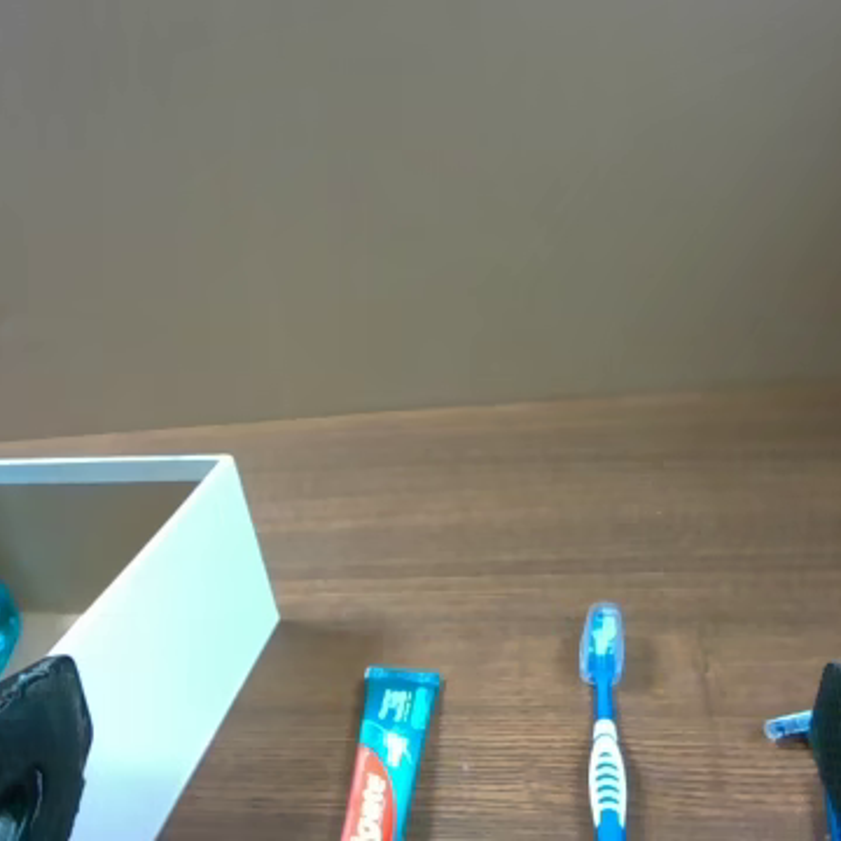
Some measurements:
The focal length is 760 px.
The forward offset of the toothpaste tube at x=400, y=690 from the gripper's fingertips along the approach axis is 7.2 in.
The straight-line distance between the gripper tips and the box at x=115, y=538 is 13.6 in.
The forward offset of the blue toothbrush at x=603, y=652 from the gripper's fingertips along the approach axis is 7.4 in.
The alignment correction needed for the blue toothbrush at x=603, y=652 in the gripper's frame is 2.3 in right and 6.3 in down.
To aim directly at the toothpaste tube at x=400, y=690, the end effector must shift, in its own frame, down.
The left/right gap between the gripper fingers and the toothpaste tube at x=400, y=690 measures 1.3 in left.
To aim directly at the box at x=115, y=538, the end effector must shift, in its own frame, down.
